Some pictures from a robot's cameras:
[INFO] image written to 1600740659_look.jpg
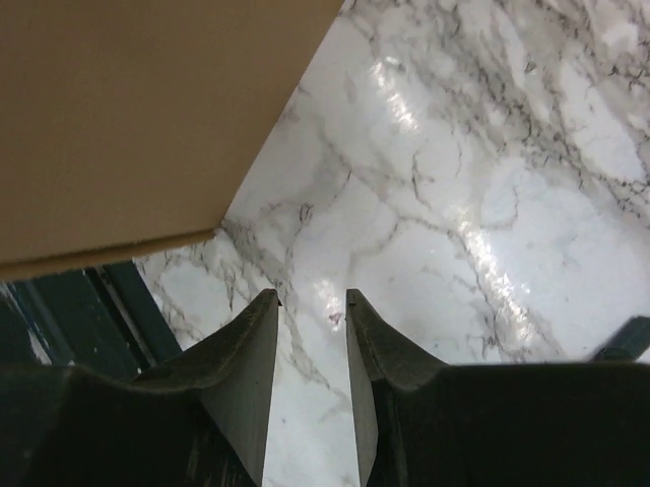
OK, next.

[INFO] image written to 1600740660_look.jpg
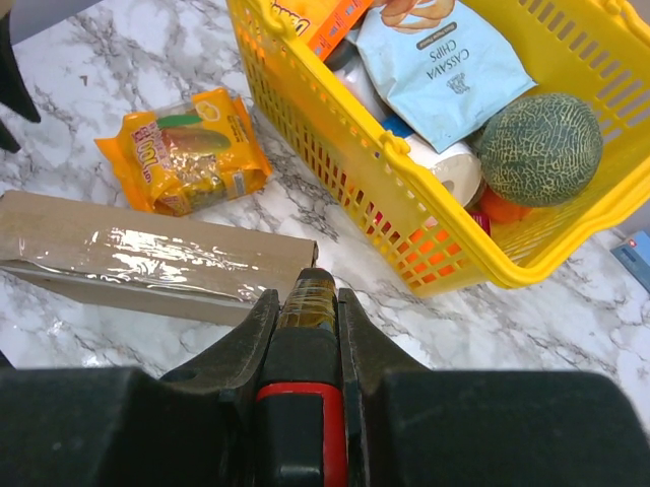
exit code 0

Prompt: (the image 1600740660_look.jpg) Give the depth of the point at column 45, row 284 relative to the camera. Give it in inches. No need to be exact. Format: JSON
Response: {"answer_in": 14}

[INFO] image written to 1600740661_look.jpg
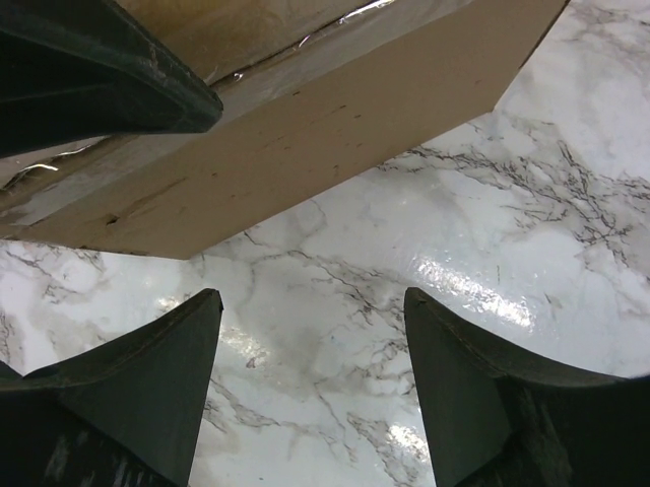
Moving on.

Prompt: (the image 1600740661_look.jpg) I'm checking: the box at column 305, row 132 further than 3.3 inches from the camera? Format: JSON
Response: {"answer": true}

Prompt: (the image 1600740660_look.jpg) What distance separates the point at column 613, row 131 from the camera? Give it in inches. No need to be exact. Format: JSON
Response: {"answer_in": 18}

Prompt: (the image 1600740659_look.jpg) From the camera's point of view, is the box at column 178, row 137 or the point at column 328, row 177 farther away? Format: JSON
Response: {"answer": "point at column 328, row 177"}

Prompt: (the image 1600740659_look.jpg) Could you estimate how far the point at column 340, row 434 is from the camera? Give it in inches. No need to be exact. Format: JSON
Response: {"answer_in": 10}

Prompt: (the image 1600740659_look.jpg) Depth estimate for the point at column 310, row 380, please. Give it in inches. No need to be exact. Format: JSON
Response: {"answer_in": 10}

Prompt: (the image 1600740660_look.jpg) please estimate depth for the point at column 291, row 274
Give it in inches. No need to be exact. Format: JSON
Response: {"answer_in": 13}

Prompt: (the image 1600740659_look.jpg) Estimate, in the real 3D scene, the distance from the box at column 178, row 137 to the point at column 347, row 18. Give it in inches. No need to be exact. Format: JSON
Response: {"answer_in": 5}

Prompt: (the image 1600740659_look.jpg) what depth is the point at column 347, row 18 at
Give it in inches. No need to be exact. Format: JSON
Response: {"answer_in": 9}

